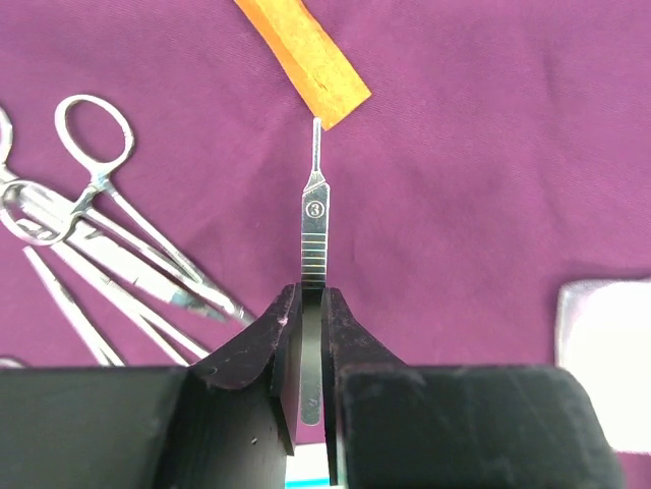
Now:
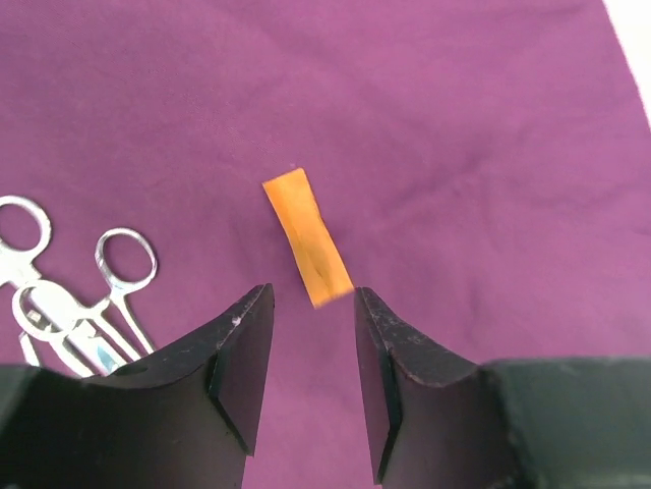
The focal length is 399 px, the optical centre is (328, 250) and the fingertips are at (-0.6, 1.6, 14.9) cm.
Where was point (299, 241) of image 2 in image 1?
[287, 49]
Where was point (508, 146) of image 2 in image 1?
out of view
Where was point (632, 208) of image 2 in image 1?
out of view
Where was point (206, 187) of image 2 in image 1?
[153, 9]
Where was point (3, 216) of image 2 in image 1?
out of view
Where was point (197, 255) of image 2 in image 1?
[174, 109]
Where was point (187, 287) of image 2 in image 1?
[174, 151]
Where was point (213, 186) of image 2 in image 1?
[160, 6]
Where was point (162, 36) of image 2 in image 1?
out of view
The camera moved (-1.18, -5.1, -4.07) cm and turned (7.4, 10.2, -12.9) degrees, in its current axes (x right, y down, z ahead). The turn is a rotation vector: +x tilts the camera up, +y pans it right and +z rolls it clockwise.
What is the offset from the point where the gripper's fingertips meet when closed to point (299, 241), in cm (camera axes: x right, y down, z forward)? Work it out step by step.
Same point in image 1: (287, 49)
Lens distortion: small
With the camera's turn undone = (287, 49) rotated by (-7.4, -10.2, 12.9) degrees = (258, 94)
Parallax in y = 94 - 241 = -147 px
Pixels from centre = 94 - 250 = -156 px
Depth = (focal length × move down - pixels from centre × move ahead) / parallax = (399 × (-5.1) - (-156) × (-4.07)) / (-147) = (-2034.9 - 634.92) / (-147) = -2669.82 / (-147) = 18.2 cm
Right of the camera = (x - centre x) × depth / focal length = (299 - 328) × 18.2 / 399 = -1.3 cm
Down from the camera = (y - centre y) × depth / focal length = (241 - 250) × 18.2 / 399 = -0.4 cm
Offset = (right, down, depth) - fingertips = (-1.3, -0.4, 18.2) - (-0.6, 1.6, 14.9) = (-0.7, -2.0, 3.3) cm
Is that point where the fingertips would close? no
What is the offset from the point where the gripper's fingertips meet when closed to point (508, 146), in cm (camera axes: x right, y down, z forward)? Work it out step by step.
Same point in image 1: out of view, so can't triangulate
Estimated depth ≈ 17.9 cm
Right of the camera = (x - centre x) × depth / focal length = (508 - 328) × 17.9 / 399 = 8.1 cm
Down from the camera = (y - centre y) × depth / focal length = (146 - 250) × 17.9 / 399 = -4.7 cm
Offset = (right, down, depth) - fingertips = (8.1, -4.7, 17.9) - (-0.6, 1.6, 14.9) = (8.7, -6.3, 3.0) cm
Is that point where the fingertips would close? no
